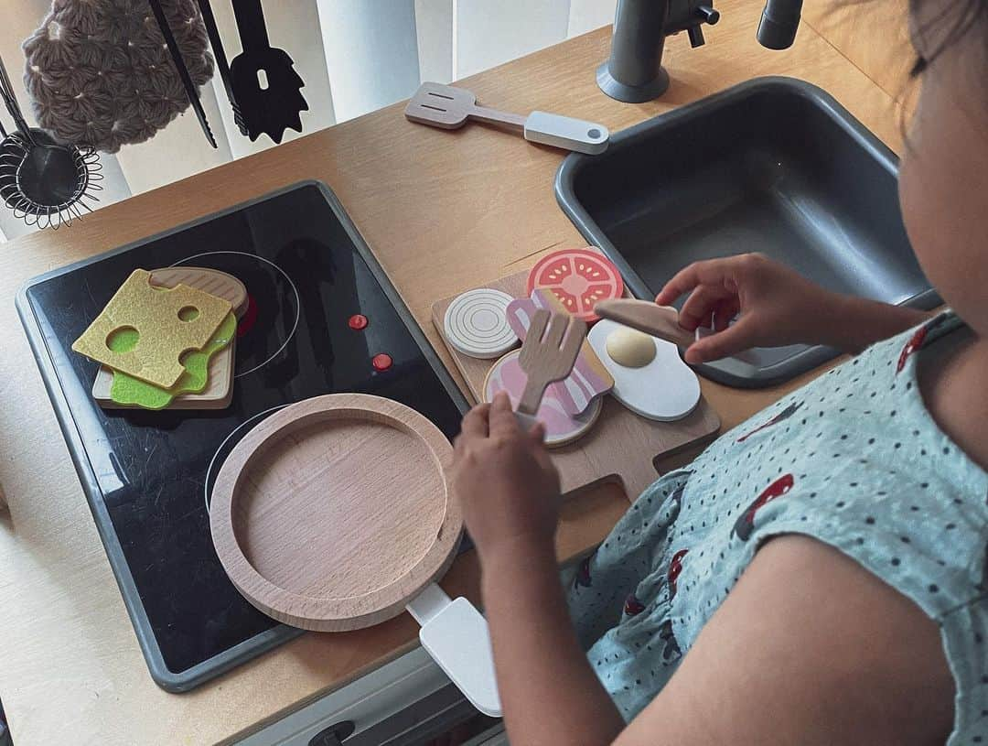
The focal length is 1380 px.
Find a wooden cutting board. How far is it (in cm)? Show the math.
Position in the image: (612, 430)
Endpoints: (434, 323), (657, 458)
Span in the image = sqrt((657 - 434)^2 + (458 - 323)^2) = 261 px
Physical span ≈ 16.7 cm
Depth = focal length * physical span / span in the image = 1380 * 16.7 / 261 = 88.3 cm
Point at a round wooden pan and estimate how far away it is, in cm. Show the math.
Position in the image: (336, 511)
Endpoints: (223, 567), (451, 456)
Span in the image = sqrt((451 - 223)^2 + (567 - 456)^2) = 254 px
Physical span ≈ 15.5 cm
Depth = focal length * physical span / span in the image = 1380 * 15.5 / 254 = 84.2 cm
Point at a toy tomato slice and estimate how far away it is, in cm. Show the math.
Position in the image: (577, 280)
Endpoints: (531, 270), (624, 290)
Span in the image = sqrt((624 - 531)^2 + (290 - 270)^2) = 95 px
Physical span ≈ 6.5 cm
Depth = focal length * physical span / span in the image = 1380 * 6.5 / 95 = 94.4 cm
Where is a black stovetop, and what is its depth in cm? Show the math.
Position in the image: (196, 445)
Endpoints: (136, 631), (322, 188)
Span in the image = sqrt((322 - 136)^2 + (631 - 188)^2) = 480 px
Physical span ≈ 31.7 cm
Depth = focal length * physical span / span in the image = 1380 * 31.7 / 480 = 91.1 cm
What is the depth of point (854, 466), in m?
0.693
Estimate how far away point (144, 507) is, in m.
0.857
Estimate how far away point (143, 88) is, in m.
0.895
